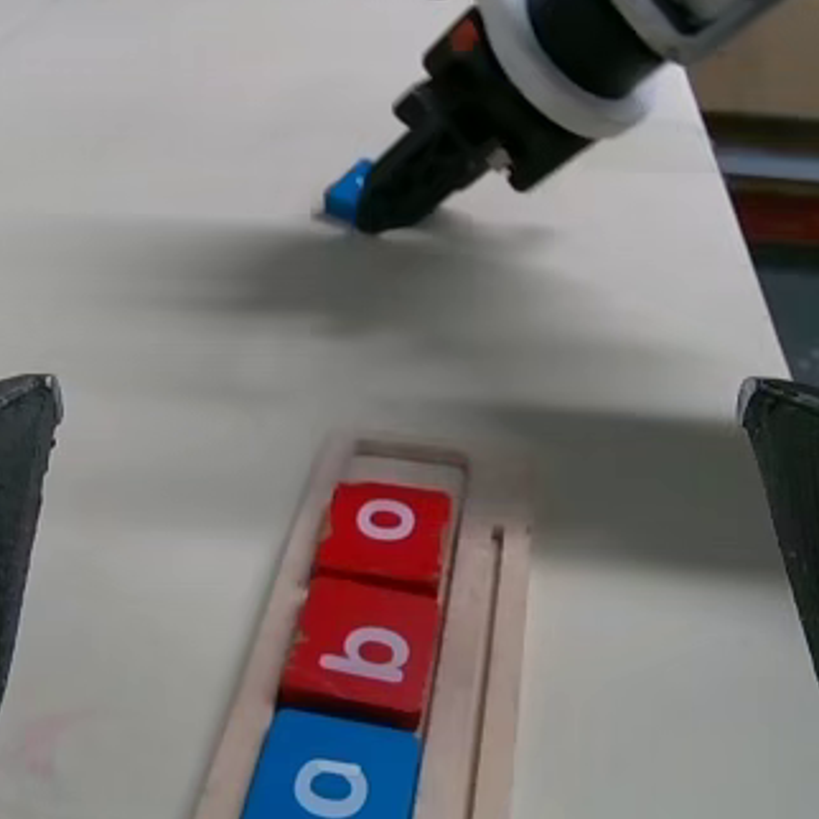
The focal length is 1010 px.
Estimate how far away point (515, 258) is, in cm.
39.8
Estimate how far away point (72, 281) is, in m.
0.382
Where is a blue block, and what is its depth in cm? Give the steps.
Location: (337, 782)
Opposite edges: (255, 775), (410, 813)
Apparent size = sqrt((410 - 255)^2 + (813 - 775)^2) = 160 px
Physical size: about 3.3 cm
Distance from the camera = focal length * physical size / apparent size = 1010 * 3.3 / 160 = 20.8 cm
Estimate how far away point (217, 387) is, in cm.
32.7
